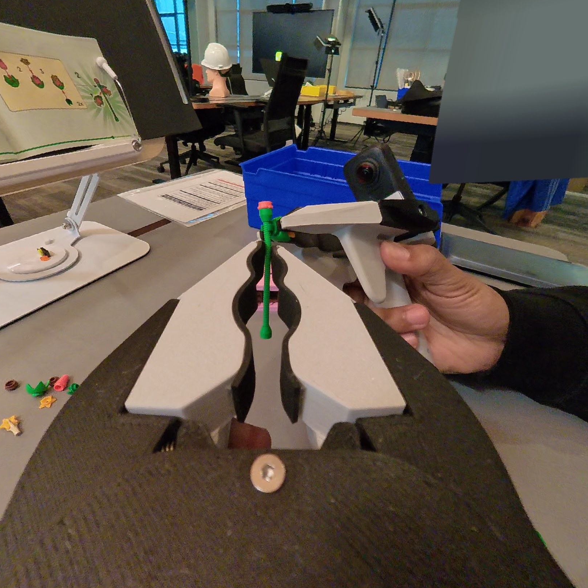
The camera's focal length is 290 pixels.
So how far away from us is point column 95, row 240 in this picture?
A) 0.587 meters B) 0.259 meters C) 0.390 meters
C) 0.390 meters
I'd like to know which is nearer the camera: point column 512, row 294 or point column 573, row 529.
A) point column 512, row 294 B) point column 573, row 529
B) point column 573, row 529
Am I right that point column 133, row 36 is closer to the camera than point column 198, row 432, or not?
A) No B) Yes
A) No
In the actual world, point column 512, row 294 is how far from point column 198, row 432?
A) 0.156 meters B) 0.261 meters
B) 0.261 meters
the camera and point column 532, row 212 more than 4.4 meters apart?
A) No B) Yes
A) No
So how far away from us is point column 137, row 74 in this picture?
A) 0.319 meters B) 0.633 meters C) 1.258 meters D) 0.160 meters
A) 0.319 meters
